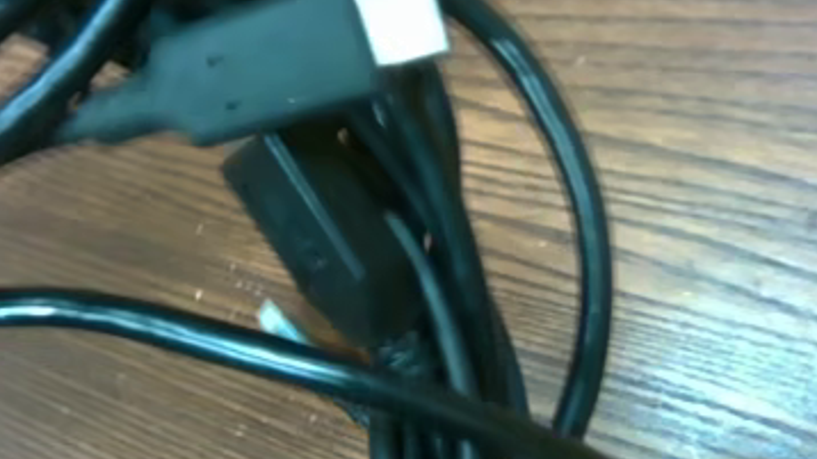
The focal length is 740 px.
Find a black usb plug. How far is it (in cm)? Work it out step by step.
Pixel: (277, 62)
Opposite edges: (60, 137), (440, 6)
Apparent span = √((440 - 60)² + (137 - 6)²) = 402 px
Actual span ≈ 4.7 cm
Depth = focal length × actual span / apparent span = 740 × 4.7 / 402 = 8.7 cm
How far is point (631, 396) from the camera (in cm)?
19.2
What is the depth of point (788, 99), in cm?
19.5
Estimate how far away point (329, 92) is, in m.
0.086
